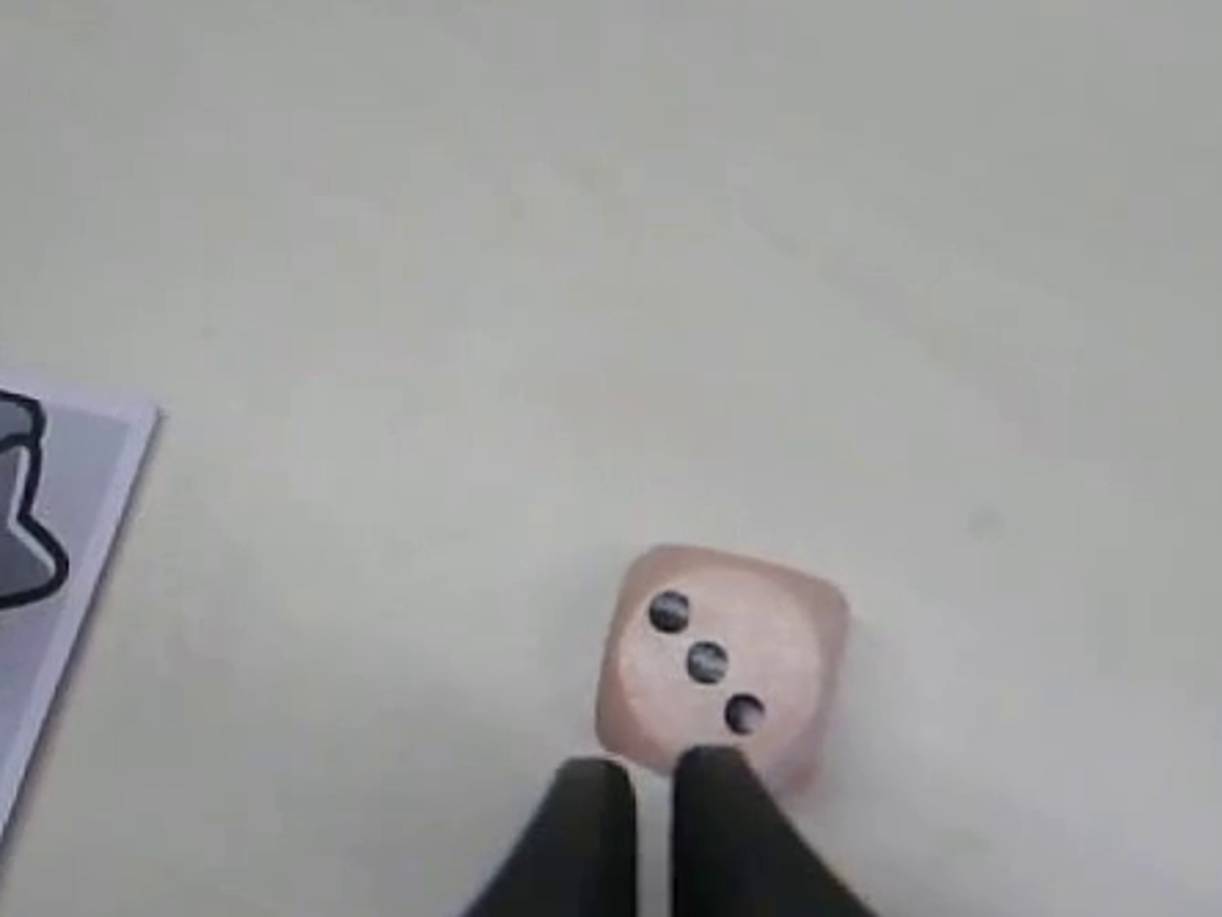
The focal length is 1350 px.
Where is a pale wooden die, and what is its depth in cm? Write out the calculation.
Location: (725, 645)
Edge pixels: (609, 644), (833, 692)
Span in pixels = sqrt((833 - 609)**2 + (692 - 644)**2) = 229 px
Real span ~ 2.9 cm
Distance = focal length * real span / span in pixels = 1350 * 2.9 / 229 = 17.1 cm
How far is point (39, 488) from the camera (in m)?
0.212
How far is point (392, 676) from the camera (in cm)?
20.4
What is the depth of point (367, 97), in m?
0.224
